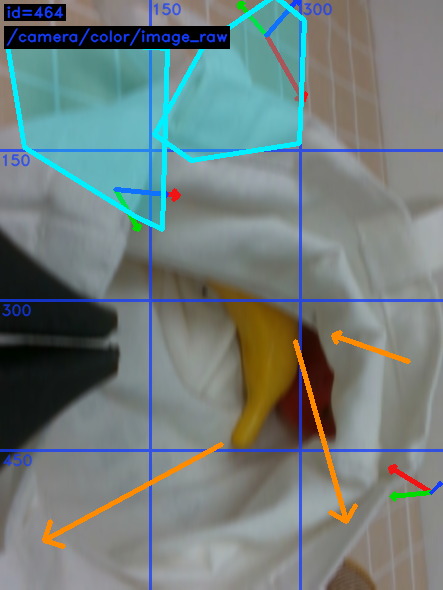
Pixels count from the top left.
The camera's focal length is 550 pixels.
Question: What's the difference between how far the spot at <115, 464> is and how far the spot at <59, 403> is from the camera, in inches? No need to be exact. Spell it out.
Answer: seven inches

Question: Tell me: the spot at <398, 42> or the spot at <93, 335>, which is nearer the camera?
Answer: the spot at <93, 335>

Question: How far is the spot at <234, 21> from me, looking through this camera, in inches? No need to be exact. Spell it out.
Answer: sixteen inches

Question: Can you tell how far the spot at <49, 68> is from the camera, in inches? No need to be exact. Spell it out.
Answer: eleven inches

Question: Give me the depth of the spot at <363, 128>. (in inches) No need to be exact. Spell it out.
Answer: twenty-one inches

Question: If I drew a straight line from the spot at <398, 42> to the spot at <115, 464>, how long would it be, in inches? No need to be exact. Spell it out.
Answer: nineteen inches

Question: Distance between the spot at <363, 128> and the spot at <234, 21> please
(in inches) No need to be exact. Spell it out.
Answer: seven inches

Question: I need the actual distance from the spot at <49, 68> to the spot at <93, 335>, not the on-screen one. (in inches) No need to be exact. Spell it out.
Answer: nine inches

